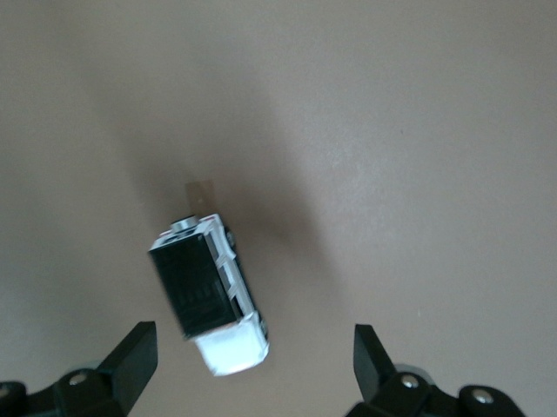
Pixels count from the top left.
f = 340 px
Estimate the distance from the camera to the jeep at 209,294.
A: 0.234 metres B: 0.126 metres
A

depth from camera for point 119,311
A: 0.031 metres B: 0.066 metres C: 0.138 metres D: 0.289 metres
D

How far are point 255,354 and the jeep at 209,294 from each other?
A: 0.065 metres B: 0.124 metres
A

How far away does point 354,93 sit from the point where this was shot?
A: 0.509 metres B: 0.259 metres C: 0.363 metres
B

How far does the camera sit from point 192,212?
A: 0.276 metres B: 0.174 metres
A

